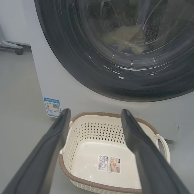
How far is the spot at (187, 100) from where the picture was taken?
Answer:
398 mm
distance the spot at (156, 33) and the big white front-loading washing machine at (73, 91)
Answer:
303 mm
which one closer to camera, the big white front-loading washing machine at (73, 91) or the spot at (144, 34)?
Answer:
the spot at (144, 34)
